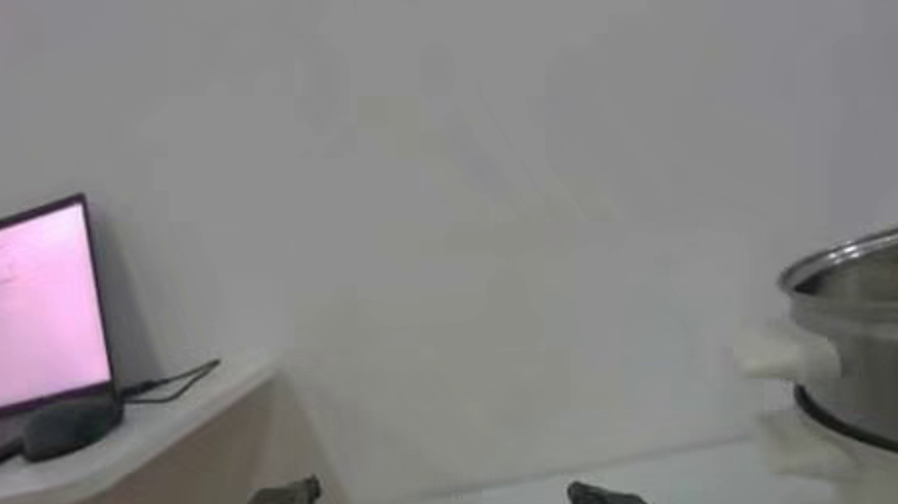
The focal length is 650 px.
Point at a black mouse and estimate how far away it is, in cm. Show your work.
Pixel: (69, 424)
Edges: (24, 443), (121, 404)
Size in pixels = sqrt((121 - 24)^2 + (443 - 404)^2) = 105 px
Physical size ≈ 9.4 cm
Depth = focal length * physical size / size in pixels = 650 * 9.4 / 105 = 58.2 cm
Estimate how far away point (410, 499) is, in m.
0.781
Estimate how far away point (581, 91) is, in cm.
65.5
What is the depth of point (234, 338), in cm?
78.3
